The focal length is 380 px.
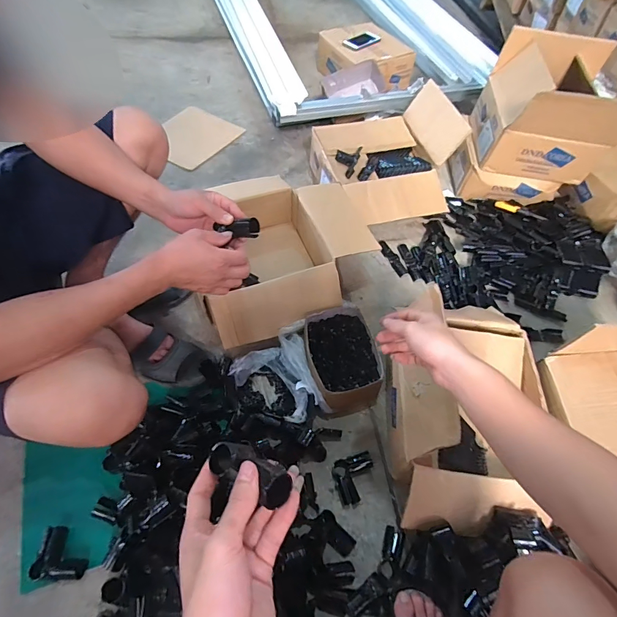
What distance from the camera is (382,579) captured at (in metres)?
0.67

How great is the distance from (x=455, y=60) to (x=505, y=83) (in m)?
0.50

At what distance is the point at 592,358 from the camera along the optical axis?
2.506ft

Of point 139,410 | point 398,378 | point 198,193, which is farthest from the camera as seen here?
point 398,378

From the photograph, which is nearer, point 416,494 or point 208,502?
point 208,502

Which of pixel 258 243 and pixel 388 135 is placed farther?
pixel 388 135

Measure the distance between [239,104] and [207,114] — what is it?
15.4 centimetres

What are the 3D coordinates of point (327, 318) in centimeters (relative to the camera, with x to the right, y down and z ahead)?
(4.4, 2.4, 89.2)

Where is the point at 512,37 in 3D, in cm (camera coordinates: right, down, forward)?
(58.1, -77.1, 108.2)

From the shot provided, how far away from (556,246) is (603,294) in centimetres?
17.6

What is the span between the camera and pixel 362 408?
84.4cm

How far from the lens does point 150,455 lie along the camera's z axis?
0.71 m

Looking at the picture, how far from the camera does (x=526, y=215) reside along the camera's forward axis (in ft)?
3.66

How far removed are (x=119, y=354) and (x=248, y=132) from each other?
1.09 m

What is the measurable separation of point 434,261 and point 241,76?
115.4 cm

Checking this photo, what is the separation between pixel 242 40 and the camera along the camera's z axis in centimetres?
136.7

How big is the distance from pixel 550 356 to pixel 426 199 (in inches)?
21.42

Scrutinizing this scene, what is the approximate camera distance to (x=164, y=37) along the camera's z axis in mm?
1668

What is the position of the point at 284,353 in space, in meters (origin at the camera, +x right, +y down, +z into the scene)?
(-0.054, 0.101, 0.855)

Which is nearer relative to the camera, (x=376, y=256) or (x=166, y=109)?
(x=376, y=256)

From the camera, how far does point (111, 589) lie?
22.44 inches

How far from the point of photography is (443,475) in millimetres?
658

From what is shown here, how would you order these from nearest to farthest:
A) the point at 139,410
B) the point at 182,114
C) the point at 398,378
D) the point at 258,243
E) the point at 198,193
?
the point at 139,410
the point at 198,193
the point at 398,378
the point at 258,243
the point at 182,114
